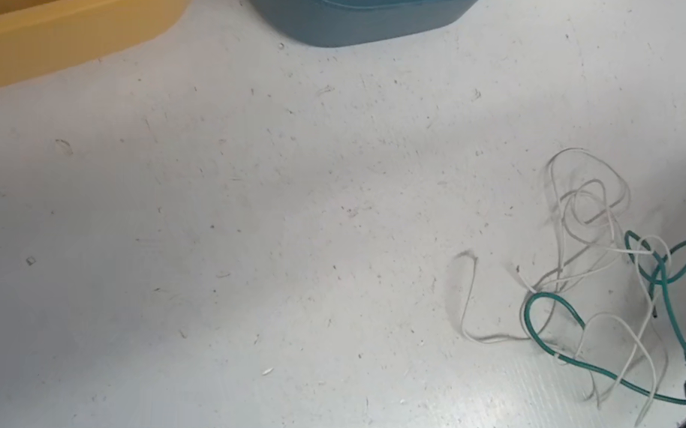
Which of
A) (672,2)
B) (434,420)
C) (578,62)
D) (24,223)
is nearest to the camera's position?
(24,223)

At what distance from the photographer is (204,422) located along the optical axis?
0.25 meters

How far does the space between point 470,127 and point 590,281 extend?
0.13m

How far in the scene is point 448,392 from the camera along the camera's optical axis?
0.28 metres

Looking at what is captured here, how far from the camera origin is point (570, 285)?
0.32 meters

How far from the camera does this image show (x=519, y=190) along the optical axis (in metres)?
0.33

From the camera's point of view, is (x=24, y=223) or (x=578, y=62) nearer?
(x=24, y=223)

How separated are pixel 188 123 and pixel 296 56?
0.237ft

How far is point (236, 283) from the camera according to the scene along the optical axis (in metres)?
0.27

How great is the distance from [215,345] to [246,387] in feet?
0.08

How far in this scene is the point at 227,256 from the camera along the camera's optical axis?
10.62 inches

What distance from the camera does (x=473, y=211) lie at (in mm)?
315

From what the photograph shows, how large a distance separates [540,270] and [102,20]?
270 mm

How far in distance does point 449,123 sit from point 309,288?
0.446 ft

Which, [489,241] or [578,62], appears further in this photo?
[578,62]

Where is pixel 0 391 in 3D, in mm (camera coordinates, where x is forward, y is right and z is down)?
(235, -135, 67)

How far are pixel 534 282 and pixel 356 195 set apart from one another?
5.07 inches

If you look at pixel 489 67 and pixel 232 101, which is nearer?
pixel 232 101

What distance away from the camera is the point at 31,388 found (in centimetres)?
23.8

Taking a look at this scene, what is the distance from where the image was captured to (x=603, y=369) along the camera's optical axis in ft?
1.04

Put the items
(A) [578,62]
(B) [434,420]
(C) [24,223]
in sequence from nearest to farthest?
(C) [24,223]
(B) [434,420]
(A) [578,62]

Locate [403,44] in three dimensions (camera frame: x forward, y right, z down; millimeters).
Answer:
(327, 43, -104)

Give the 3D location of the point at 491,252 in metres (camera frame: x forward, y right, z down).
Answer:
(0.312, 0.098, 0.024)
